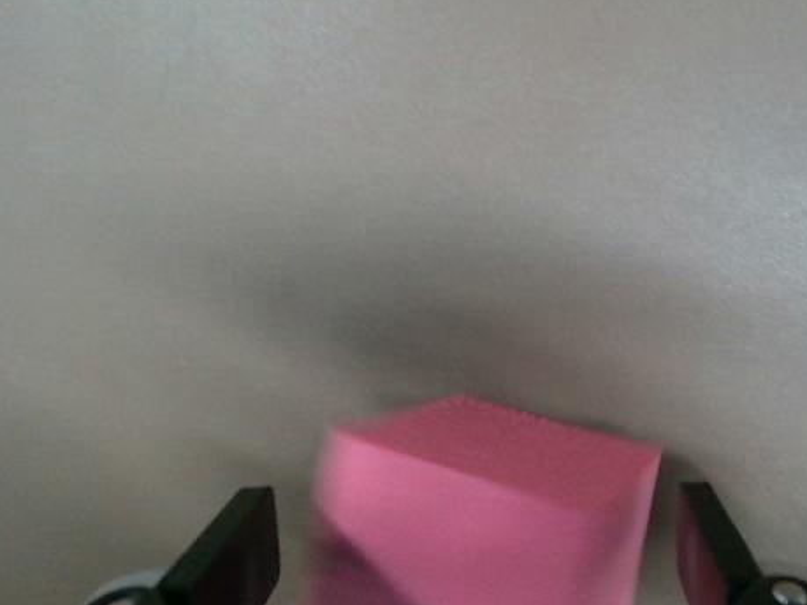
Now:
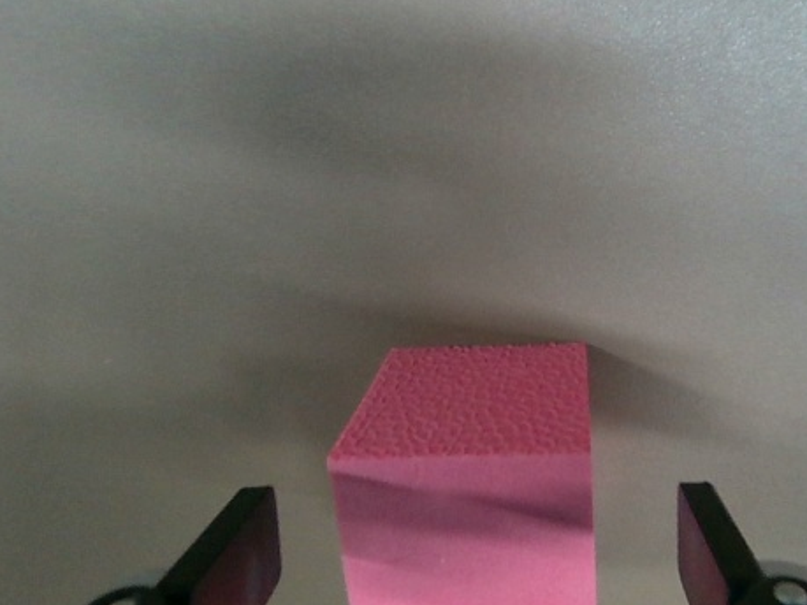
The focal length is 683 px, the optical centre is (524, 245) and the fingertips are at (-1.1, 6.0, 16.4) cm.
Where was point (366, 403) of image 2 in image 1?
[406, 415]
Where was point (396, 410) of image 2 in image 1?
[430, 429]
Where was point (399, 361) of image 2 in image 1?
[461, 403]
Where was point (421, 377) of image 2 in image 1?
[472, 418]
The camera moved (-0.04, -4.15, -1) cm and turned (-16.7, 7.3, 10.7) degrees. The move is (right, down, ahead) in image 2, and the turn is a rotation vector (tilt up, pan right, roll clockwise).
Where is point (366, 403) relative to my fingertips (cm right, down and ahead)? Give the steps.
Same point in image 1: (406, 415)
Lens distortion: small
Corrected for the turn = (406, 415) rotated by (16.7, -7.3, -10.7) degrees = (335, 242)
Disparity in y = 242 - 403 = -161 px
Pixels from centre = 242 - 245 = -3 px
Depth = (focal length × move down - pixels from centre × move ahead) / disparity = (683 × (-4.15) - (-3) × (-1)) / (-161) = (-2834.45 - 3) / (-161) = -2837.45 / (-161) = 17.6 cm
Right of the camera = (x - centre x) × depth / focal length = (366 - 524) × 17.6 / 683 = -4.1 cm
Down from the camera = (y - centre y) × depth / focal length = (403 - 245) × 17.6 / 683 = 4.1 cm
Offset = (right, down, depth) - fingertips = (-4.1, 4.1, 17.6) - (-1.1, 6.0, 16.4) = (-3.0, -1.9, 1.2) cm
Is that point where the fingertips would close? maybe
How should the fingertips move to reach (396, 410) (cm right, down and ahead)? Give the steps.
Same point in image 1: (430, 429)
Lens distortion: small
Corrected for the turn = (430, 429) rotated by (16.7, -7.3, -10.7) degrees = (362, 250)
Disparity in y = 250 - 410 = -160 px
Pixels from centre = 250 - 245 = 5 px
Depth = (focal length × move down - pixels from centre × move ahead) / disparity = (683 × (-4.15) - 5 × (-1)) / (-160) = (-2834.45 - (-5)) / (-160) = -2829.45 / (-160) = 17.7 cm
Right of the camera = (x - centre x) × depth / focal length = (396 - 524) × 17.7 / 683 = -3.3 cm
Down from the camera = (y - centre y) × depth / focal length = (410 - 245) × 17.7 / 683 = 4.3 cm
Offset = (right, down, depth) - fingertips = (-3.3, 4.3, 17.7) - (-1.1, 6.0, 16.4) = (-2.2, -1.7, 1.3) cm
Is that point where the fingertips would close? maybe
